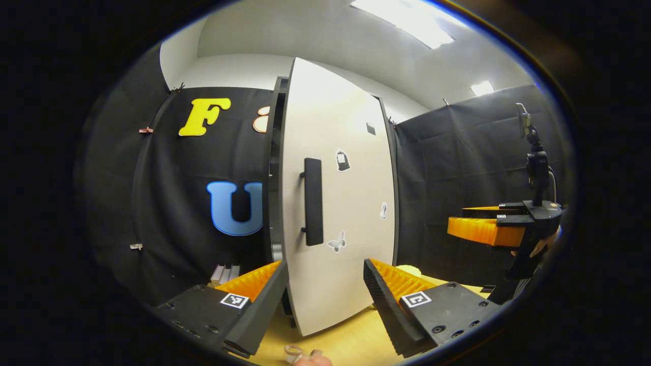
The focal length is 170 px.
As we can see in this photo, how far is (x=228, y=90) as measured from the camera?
2.522 feet

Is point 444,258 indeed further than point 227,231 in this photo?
Yes

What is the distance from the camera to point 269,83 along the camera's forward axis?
0.92 meters

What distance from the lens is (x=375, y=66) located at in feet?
3.79

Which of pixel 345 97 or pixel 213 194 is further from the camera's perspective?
pixel 213 194

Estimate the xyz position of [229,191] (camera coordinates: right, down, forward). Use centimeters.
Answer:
(-46.3, 3.2, 70.2)

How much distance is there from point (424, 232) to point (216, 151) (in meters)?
1.50

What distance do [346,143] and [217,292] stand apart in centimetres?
35.5

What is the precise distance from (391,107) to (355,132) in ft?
4.51

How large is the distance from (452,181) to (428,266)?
0.74m

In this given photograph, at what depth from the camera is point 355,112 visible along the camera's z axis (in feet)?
1.27

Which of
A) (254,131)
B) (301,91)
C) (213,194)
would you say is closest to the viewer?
(301,91)

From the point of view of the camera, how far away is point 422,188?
1114mm

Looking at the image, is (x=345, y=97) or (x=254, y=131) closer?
(x=345, y=97)

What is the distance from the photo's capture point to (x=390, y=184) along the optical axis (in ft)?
1.46

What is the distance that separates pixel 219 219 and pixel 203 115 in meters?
0.69

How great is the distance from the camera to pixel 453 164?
2.873 ft

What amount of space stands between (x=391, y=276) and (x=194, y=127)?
106.8 centimetres

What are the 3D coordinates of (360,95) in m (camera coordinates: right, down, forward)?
(0.111, -0.316, 0.422)

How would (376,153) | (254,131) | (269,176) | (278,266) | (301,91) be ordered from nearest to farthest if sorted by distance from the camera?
(278,266) < (301,91) < (269,176) < (376,153) < (254,131)

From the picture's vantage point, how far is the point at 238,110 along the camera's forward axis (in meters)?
0.79

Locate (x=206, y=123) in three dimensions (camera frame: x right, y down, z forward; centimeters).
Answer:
(-67.3, -40.5, 68.8)

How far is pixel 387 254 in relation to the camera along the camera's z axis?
0.41 meters
